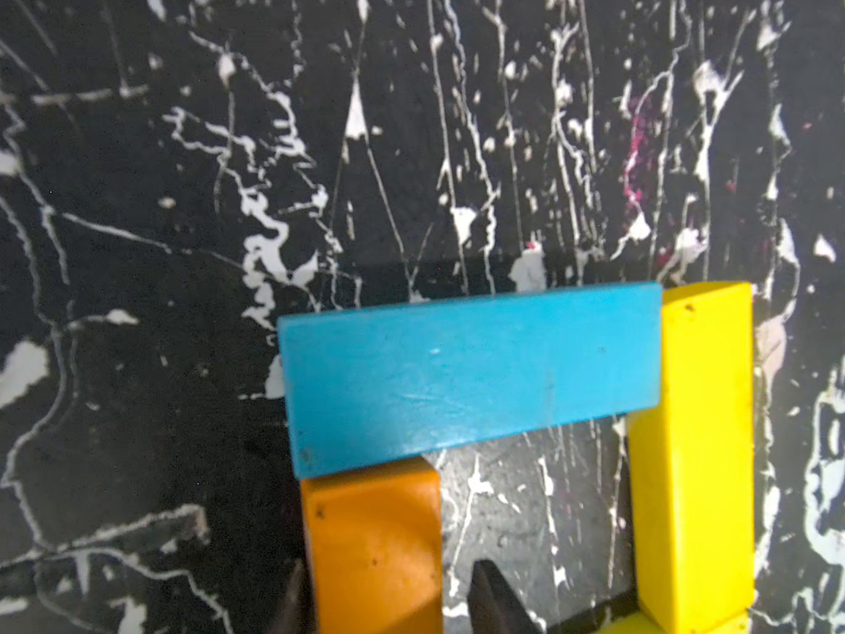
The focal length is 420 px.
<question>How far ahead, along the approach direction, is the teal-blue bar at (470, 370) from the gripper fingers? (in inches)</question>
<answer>0.5 in</answer>
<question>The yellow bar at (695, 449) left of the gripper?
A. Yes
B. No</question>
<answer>B</answer>
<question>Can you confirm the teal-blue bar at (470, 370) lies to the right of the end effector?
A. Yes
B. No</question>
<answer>A</answer>
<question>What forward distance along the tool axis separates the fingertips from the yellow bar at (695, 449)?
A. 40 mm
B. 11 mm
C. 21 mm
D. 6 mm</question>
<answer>C</answer>
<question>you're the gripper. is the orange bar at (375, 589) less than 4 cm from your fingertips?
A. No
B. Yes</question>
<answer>B</answer>
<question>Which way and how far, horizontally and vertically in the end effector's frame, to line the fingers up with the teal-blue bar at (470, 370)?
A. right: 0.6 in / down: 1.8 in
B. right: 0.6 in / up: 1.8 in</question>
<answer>B</answer>
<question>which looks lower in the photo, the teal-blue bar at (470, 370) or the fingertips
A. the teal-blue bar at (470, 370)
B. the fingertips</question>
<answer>B</answer>
